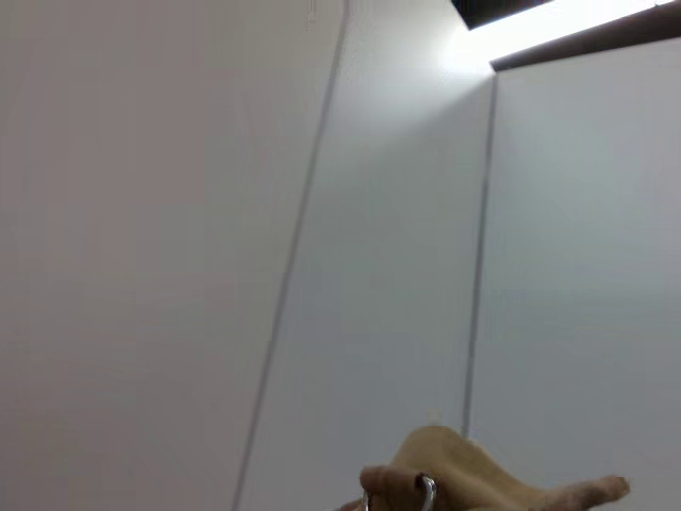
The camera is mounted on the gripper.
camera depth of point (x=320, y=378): 71.5 cm
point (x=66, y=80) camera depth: 52.2 cm
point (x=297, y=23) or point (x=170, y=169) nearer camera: Point (x=170, y=169)
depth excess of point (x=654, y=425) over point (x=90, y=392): 30.0 cm
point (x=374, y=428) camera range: 78.6 cm
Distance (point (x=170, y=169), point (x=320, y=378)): 28.2 cm
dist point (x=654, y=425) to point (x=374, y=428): 34.7 cm
